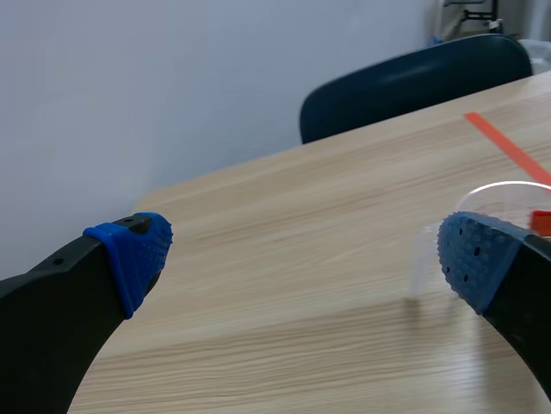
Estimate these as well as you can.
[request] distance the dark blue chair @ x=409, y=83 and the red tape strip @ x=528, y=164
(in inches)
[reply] Approx. 11.6 inches
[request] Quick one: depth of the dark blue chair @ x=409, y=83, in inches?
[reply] Approx. 25.7 inches
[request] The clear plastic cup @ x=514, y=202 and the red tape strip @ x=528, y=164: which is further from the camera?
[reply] The red tape strip
